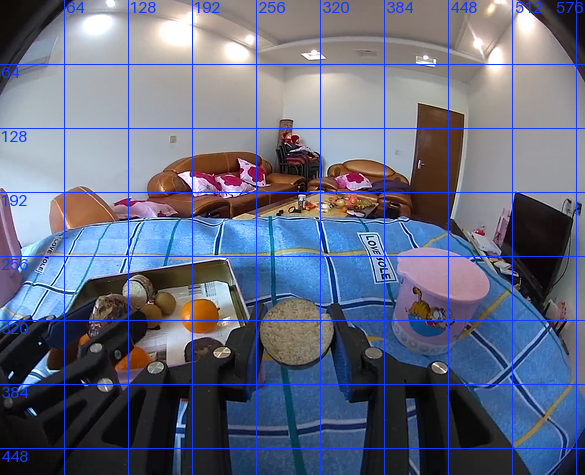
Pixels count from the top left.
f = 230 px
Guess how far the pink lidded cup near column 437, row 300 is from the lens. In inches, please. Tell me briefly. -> Roughly 6.4 inches.
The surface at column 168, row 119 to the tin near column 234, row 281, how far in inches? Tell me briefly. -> About 109.9 inches, straight-line.
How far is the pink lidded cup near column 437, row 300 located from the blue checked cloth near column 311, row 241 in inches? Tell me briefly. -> About 7.7 inches apart.
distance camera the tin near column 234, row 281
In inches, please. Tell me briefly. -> Its depth is about 8.5 inches.
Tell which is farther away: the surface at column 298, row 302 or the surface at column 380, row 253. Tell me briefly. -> The surface at column 380, row 253 is farther.
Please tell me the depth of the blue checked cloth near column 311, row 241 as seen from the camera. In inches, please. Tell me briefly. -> 12.6 inches, roughly.
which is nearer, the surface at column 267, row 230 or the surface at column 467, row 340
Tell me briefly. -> Should be the surface at column 467, row 340.
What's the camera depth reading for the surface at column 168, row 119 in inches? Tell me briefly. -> 78.9 inches from the camera.
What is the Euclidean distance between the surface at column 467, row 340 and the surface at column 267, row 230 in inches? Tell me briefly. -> approx 12.0 inches
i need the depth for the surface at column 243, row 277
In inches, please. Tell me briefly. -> The surface at column 243, row 277 sits about 11.4 inches away.
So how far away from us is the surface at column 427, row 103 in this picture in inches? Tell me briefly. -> It's about 109.5 inches away.
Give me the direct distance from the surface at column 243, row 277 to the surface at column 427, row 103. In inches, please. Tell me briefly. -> Estimated: 170.8 inches.
